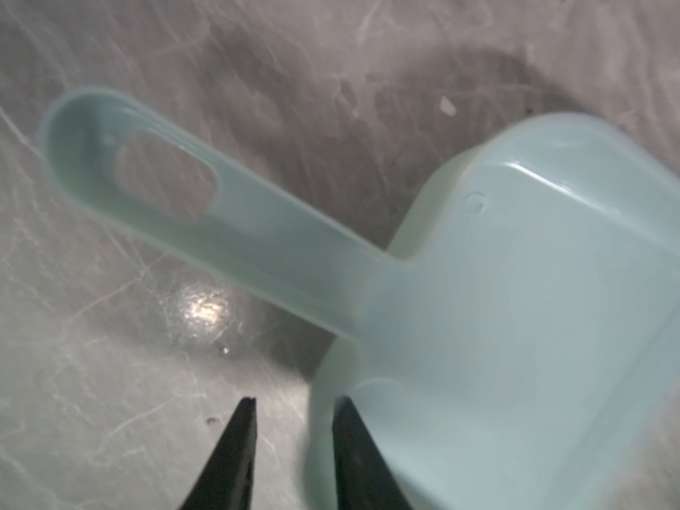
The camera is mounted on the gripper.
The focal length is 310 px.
Would moving the dustpan located at column 560, row 273 leftward in the camera view bring it horizontally closer to the handle located at column 263, row 240?
1. no 2. yes
2
Sweeping your eyes across this photo in one direction, from which side, left or right, should you start so that the dustpan located at column 560, row 273 is seen before the handle located at column 263, row 240?
1. left 2. right
2
